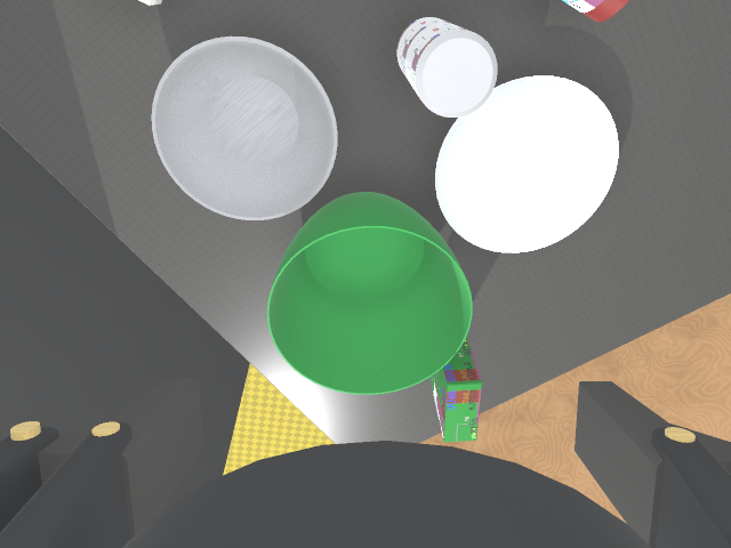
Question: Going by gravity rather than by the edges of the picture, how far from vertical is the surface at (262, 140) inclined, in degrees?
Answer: Approximately 90°.

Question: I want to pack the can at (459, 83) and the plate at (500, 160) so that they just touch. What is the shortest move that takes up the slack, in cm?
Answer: Approximately 2.9 cm.

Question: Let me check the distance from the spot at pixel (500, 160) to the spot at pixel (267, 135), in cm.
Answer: Approximately 22.2 cm.

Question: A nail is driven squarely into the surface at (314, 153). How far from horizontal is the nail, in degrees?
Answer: Approximately 38°.

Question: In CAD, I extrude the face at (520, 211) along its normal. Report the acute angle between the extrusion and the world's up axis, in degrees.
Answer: Approximately 0°.

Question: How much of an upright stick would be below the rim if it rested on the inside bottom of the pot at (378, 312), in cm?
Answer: Approximately 12.4 cm.

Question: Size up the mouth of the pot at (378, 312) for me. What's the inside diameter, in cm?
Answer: Approximately 16.7 cm.

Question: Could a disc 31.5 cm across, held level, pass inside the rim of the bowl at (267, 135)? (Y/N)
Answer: N.

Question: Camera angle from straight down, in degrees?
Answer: Approximately 30°.

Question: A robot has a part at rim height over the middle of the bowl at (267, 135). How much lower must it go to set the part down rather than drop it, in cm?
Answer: Approximately 5.0 cm.

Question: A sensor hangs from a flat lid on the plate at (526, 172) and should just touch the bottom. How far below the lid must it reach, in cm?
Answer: Approximately 1.8 cm.

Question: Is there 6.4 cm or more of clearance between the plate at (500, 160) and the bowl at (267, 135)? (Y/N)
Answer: Y.

